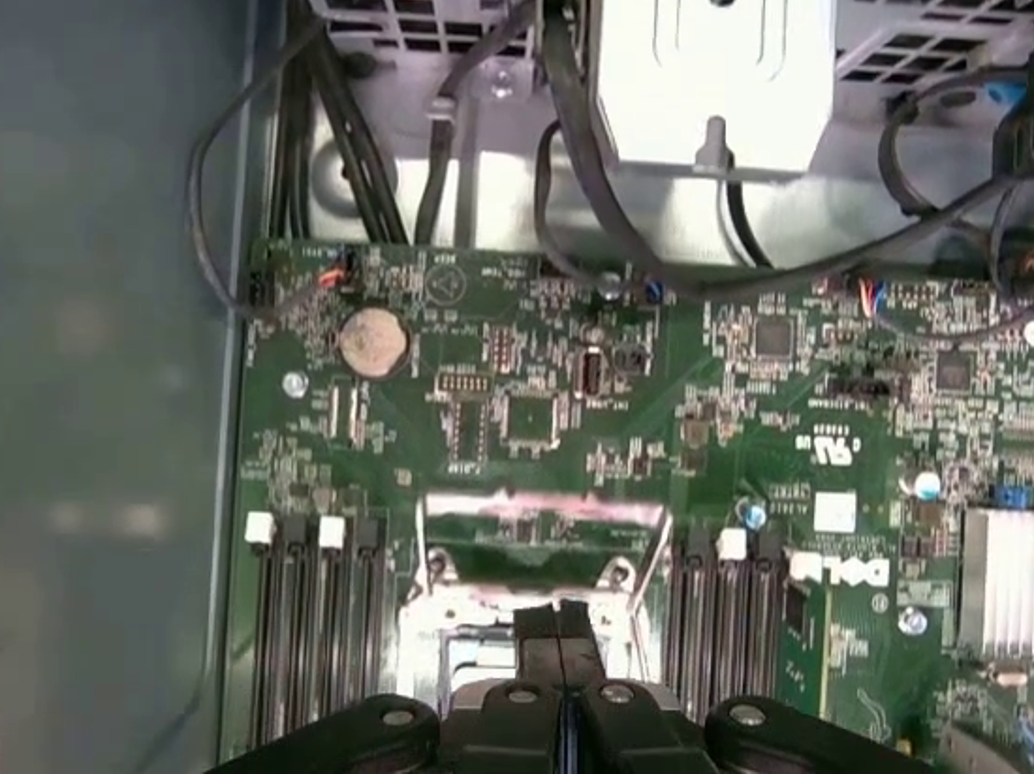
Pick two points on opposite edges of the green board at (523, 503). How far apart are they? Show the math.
Real size ≈ 22.4 cm
Opposite edges: (238, 498), (961, 511)
Size in pixels = √((961 - 238)² + (511 - 498)²) = 723 px
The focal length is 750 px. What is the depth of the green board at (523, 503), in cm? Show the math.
Depth = focal length · real size / size in pixels = 750 · 22.4 / 723 = 23.2 cm
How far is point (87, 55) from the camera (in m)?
0.141
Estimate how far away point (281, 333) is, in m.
0.228
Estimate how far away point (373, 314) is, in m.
0.222
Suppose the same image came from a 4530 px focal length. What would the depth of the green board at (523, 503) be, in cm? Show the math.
Depth = focal length · real size / size in pixels = 4530 · 22.4 / 723 = 140.3 cm
